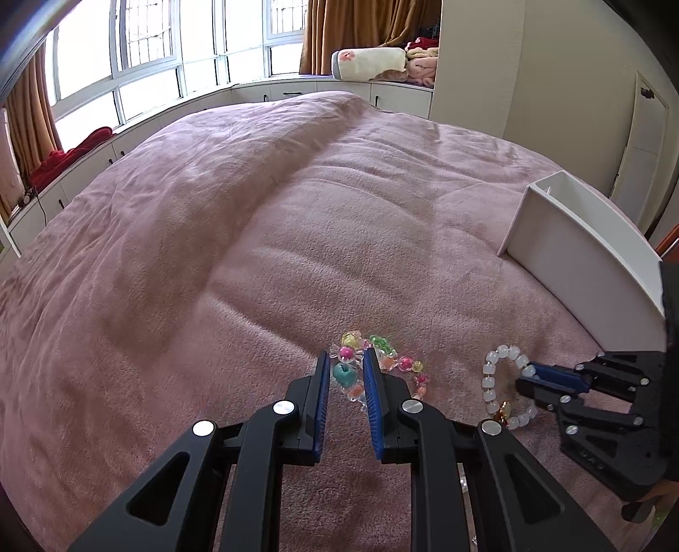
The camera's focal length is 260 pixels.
- depth of the surface at (x=203, y=145) (cm): 48
- the surface at (x=220, y=306) camera distance (cm): 19
- distance from camera to the surface at (x=366, y=258) (cm): 22
- nearer item, the surface at (x=180, y=168) vs the surface at (x=384, y=481): surface at (x=384, y=481)
- the surface at (x=374, y=172) distance to camera (cm): 32
- the surface at (x=260, y=417) depth value (cm): 7
- d(the surface at (x=220, y=306), the surface at (x=374, y=172)) (cm): 26
